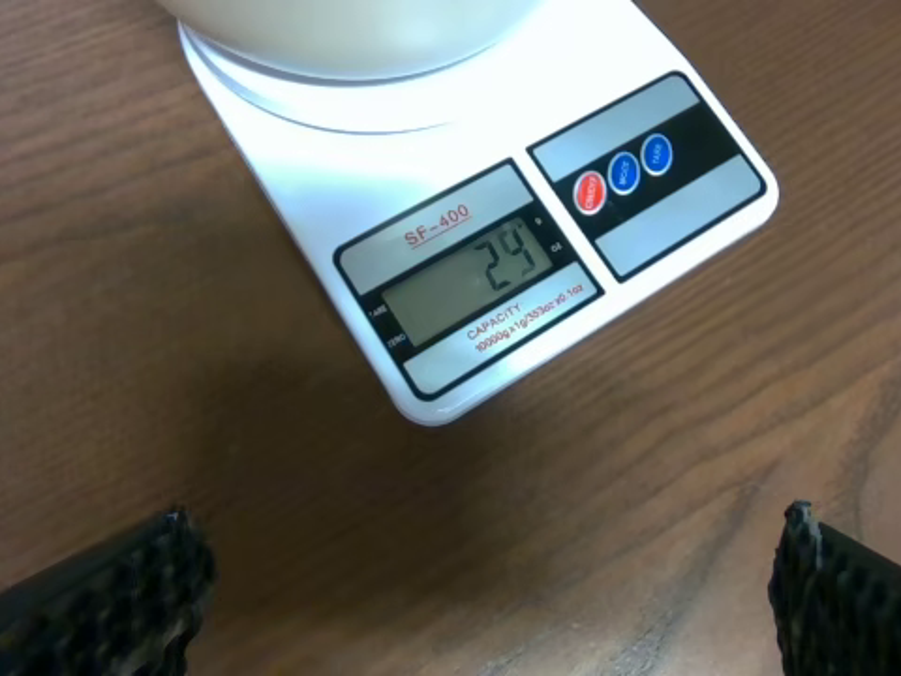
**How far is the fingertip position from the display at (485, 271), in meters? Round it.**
~0.11 meters

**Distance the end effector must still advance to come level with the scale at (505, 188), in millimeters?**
~128 millimeters

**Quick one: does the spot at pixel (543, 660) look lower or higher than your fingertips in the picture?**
lower

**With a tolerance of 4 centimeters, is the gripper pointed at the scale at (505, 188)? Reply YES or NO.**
YES

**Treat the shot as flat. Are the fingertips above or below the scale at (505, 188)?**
below

